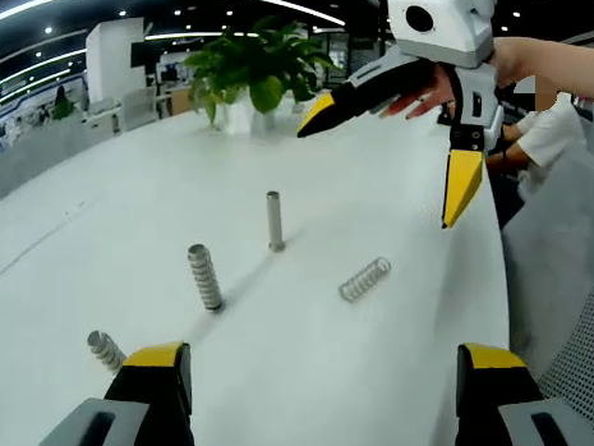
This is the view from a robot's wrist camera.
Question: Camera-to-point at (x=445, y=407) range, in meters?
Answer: 0.121

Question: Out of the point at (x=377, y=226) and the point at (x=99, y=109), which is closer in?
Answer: point at (x=377, y=226)

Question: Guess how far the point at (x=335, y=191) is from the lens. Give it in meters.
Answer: 0.370

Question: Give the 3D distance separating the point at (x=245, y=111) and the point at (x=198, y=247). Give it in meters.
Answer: 0.531

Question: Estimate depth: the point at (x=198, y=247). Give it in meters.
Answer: 0.175

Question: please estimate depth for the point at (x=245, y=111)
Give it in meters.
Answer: 0.617

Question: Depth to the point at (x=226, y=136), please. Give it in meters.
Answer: 0.651

